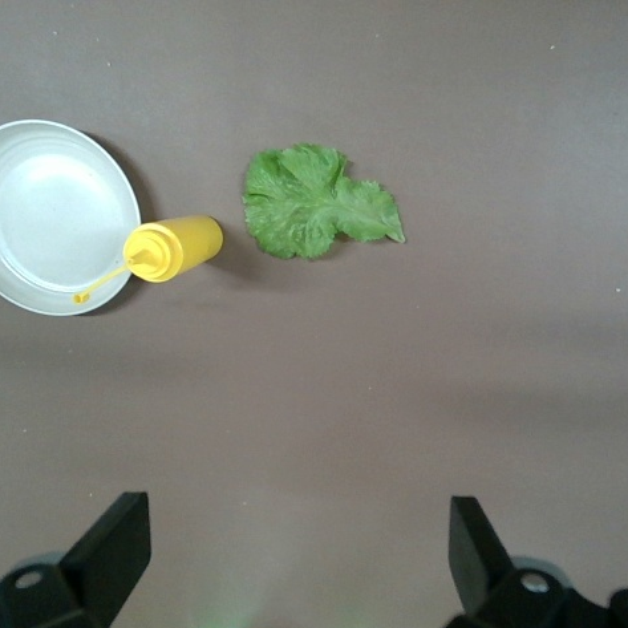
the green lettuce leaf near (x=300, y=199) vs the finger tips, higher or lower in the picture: higher
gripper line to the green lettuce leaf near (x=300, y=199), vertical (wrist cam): 14.0 cm up
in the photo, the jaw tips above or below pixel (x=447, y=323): below
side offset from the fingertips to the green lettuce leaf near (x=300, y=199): 2.3 cm left
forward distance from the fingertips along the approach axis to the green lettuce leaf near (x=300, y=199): 37.2 cm
